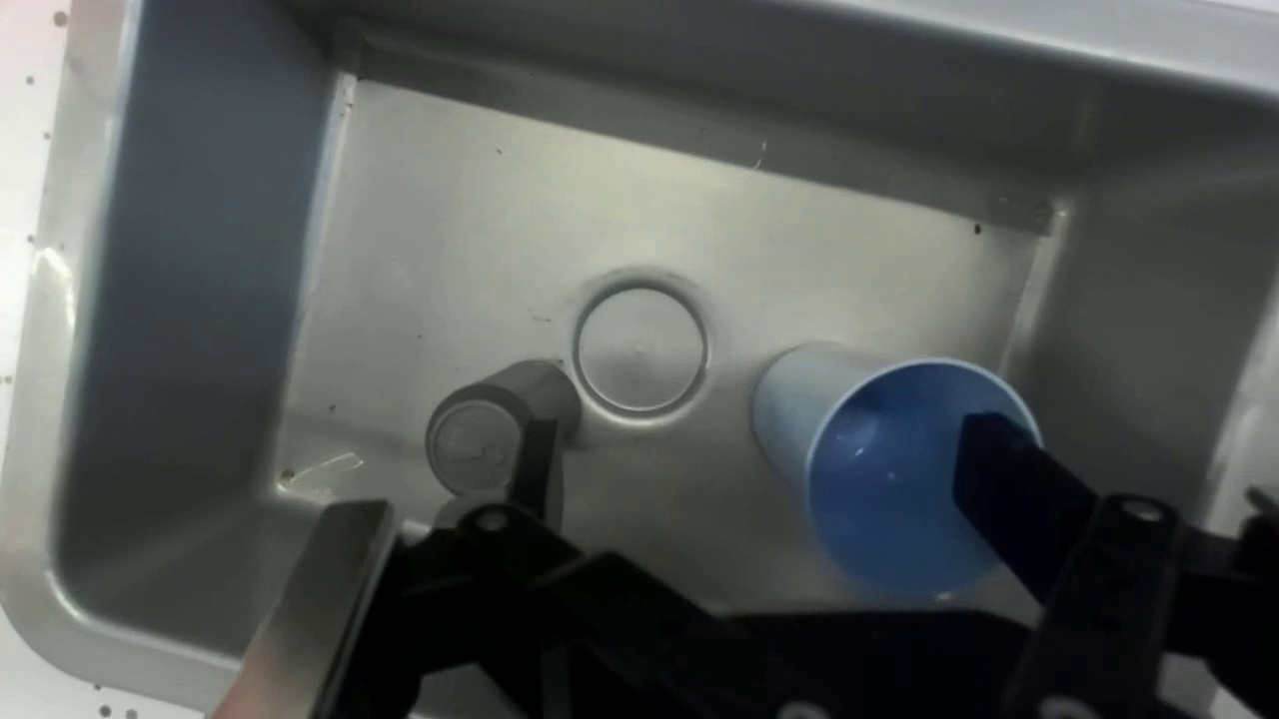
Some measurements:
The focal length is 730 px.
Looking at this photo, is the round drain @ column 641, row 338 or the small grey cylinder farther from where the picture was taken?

the round drain

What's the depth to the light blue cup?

about 20.1 cm

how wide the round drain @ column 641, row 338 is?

about 4.0 cm

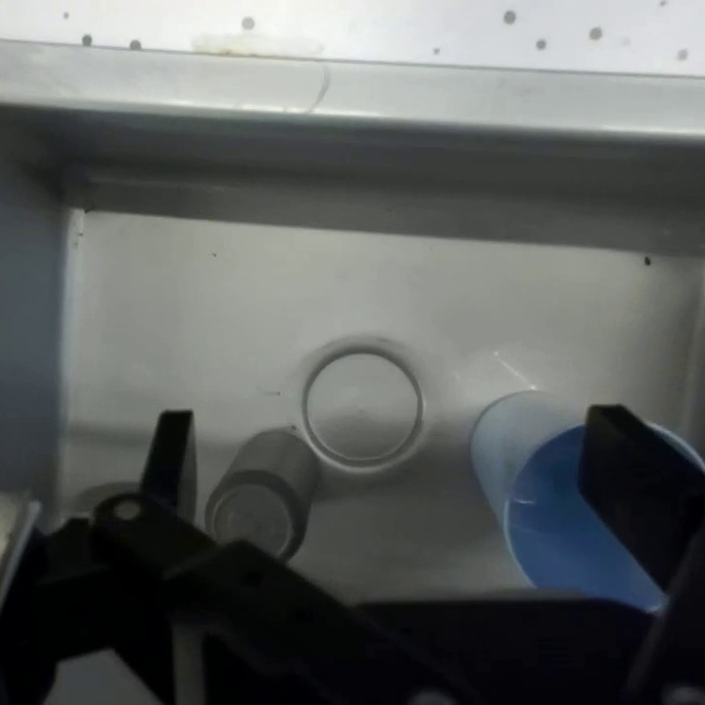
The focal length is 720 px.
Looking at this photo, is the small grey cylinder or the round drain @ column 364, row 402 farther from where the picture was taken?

the round drain

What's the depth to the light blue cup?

about 17.9 cm

